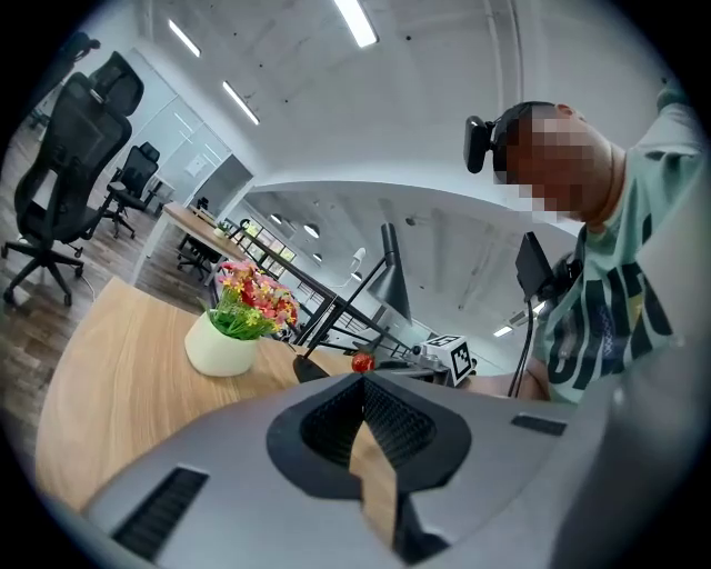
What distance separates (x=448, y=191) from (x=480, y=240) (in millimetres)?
2279

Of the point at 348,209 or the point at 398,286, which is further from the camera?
the point at 348,209

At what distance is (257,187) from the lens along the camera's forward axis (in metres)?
3.629

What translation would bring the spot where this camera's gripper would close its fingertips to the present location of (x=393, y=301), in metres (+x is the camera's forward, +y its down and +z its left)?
(0.277, -0.015, -0.073)

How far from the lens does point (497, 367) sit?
4.532 meters

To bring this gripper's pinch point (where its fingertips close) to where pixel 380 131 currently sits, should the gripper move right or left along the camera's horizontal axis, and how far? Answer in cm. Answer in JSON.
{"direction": "right", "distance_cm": 32.4}

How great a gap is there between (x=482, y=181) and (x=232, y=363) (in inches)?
70.84

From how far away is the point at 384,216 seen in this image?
4173 millimetres

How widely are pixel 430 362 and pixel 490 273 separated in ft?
13.352

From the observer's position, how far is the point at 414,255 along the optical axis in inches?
182.76

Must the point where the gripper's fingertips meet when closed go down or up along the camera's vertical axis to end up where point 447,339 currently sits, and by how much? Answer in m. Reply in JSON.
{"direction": "down", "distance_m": 0.054}

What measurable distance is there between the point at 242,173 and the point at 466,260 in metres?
6.350

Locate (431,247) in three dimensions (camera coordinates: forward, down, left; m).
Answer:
(3.916, -0.956, -1.799)

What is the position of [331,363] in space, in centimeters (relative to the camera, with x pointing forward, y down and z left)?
(66.5, 33.4, 11.8)

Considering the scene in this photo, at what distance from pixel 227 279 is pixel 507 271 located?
4.148 m

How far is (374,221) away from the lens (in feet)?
15.236

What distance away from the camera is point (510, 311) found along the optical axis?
11.688 feet

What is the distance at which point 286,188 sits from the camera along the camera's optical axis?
2.881 meters

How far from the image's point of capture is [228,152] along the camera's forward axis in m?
2.842

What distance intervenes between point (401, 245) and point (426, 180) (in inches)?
135.95

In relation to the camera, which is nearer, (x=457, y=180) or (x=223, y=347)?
(x=223, y=347)

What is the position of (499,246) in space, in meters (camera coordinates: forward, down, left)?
(2.505, -0.727, -2.579)

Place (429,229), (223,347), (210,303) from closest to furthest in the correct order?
(223,347), (210,303), (429,229)

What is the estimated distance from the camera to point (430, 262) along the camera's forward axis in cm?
443.8

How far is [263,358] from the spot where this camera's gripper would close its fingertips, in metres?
0.399

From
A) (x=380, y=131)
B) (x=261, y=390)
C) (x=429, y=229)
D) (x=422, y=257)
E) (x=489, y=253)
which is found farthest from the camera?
(x=422, y=257)

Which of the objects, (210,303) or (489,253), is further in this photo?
(489,253)
